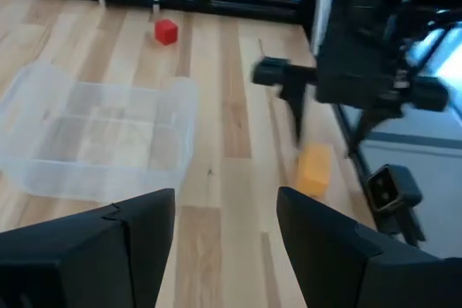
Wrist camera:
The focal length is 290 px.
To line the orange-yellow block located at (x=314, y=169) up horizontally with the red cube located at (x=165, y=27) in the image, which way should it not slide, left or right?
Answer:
right
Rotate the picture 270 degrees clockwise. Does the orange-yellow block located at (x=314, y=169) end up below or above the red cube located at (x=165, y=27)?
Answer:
above
